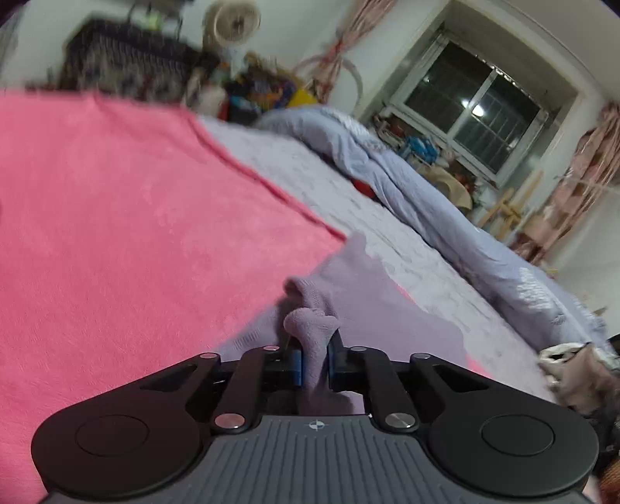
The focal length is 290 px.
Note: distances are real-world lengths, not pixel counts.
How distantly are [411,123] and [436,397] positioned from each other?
121.19 inches

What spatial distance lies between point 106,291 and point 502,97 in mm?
3440

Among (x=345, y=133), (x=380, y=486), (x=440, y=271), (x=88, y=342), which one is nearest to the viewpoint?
(x=380, y=486)

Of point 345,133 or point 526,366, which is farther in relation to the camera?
point 345,133

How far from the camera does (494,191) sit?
203.6 cm

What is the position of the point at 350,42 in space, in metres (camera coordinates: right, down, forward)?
(0.281, -1.855, 1.833)

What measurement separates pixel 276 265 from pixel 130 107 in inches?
12.64

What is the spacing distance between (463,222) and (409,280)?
50.1 centimetres

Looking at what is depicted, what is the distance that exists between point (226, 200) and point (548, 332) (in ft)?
3.422

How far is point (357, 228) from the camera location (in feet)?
1.690

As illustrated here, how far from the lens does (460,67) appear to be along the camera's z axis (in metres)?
2.230

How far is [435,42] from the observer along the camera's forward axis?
84.59 inches

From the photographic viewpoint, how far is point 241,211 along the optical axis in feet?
0.946

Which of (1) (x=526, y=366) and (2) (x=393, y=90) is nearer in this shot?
(1) (x=526, y=366)

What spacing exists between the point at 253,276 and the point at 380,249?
13.33 inches

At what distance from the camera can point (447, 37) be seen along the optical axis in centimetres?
206.9

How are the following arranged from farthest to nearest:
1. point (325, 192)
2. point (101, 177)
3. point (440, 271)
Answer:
point (440, 271)
point (325, 192)
point (101, 177)

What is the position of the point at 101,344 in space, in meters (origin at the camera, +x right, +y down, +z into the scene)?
(-0.095, 0.034, 0.100)

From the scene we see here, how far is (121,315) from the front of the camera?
0.118 m

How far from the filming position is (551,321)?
2.407ft

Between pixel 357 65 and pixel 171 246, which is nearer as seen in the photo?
pixel 171 246

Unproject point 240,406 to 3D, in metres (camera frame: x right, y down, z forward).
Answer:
(-0.018, 0.032, 0.061)

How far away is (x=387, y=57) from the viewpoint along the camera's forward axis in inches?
73.92
